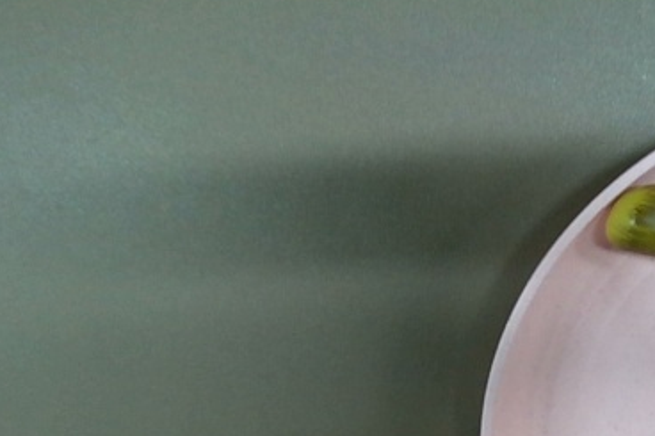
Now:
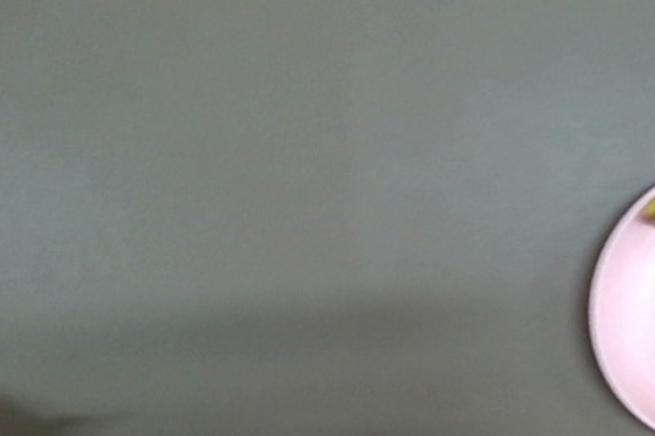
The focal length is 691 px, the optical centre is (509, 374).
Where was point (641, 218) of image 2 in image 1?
[598, 238]
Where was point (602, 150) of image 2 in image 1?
[516, 65]
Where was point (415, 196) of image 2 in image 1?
[111, 187]
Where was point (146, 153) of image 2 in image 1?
out of view
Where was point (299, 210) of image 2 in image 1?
out of view
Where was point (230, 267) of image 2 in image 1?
out of view
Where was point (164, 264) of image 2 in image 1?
out of view
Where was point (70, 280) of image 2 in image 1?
out of view
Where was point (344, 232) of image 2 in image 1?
out of view
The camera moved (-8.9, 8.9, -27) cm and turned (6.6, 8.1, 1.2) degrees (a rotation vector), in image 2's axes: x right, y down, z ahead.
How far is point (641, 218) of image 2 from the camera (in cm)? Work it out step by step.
Same point in image 1: (598, 238)
Lens distortion: small
Corrected for the turn = (598, 238) rotated by (-6.6, -8.1, -1.2) degrees = (497, 319)
Disparity in x = 497 - 641 = -144 px
Pixels from centre = 497 - 509 = -12 px
Depth = (focal length * move right - pixels from centre * move ahead) / disparity = (691 * (-8.9) - (-12) * (-27)) / (-144) = (-6149.9 - 324) / (-144) = -6473.9 / (-144) = 45.0 cm
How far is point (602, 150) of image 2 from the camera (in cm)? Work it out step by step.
Same point in image 1: (516, 65)
Lens distortion: small
Corrected for the turn = (516, 65) rotated by (-6.6, -8.1, -1.2) degrees = (414, 155)
Disparity in x = 414 - 602 = -188 px
Pixels from centre = 414 - 509 = -95 px
Depth = (focal length * move right - pixels from centre * move ahead) / disparity = (691 * (-8.9) - (-95) * (-27)) / (-188) = (-6149.9 - 2565) / (-188) = -8714.9 / (-188) = 46.4 cm
